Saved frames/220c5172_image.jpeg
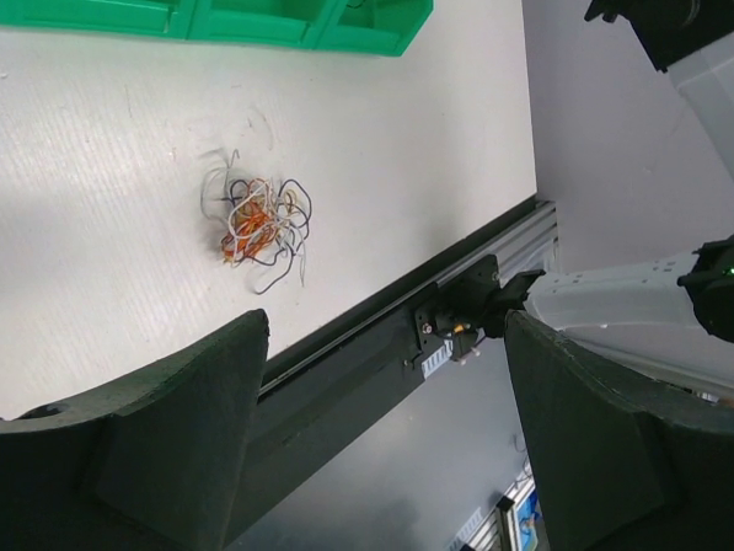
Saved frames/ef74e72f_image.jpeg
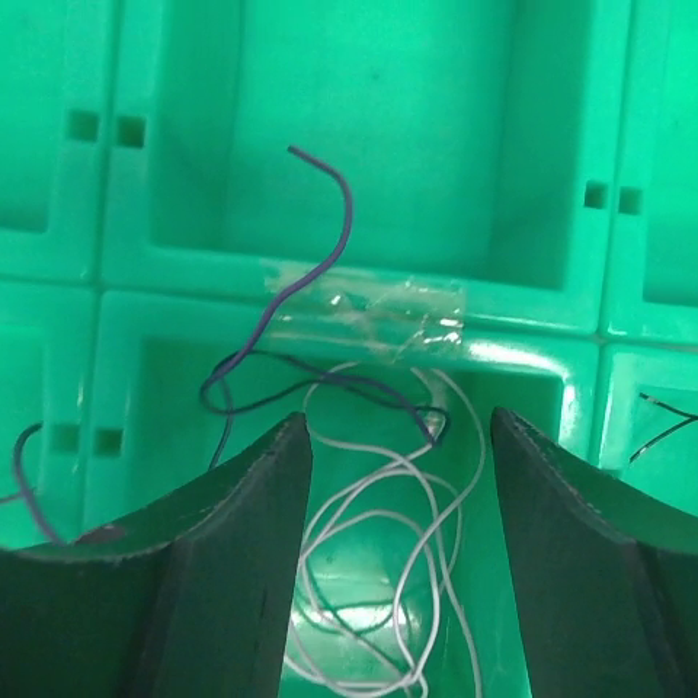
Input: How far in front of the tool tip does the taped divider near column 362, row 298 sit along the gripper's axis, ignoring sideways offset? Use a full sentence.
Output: The approach-axis offset between the TCP and the taped divider near column 362, row 298 is 1.5 cm.
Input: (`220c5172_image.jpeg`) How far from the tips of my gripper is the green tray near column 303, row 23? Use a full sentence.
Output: The separation between the fingertips and the green tray near column 303, row 23 measures 36.4 cm.
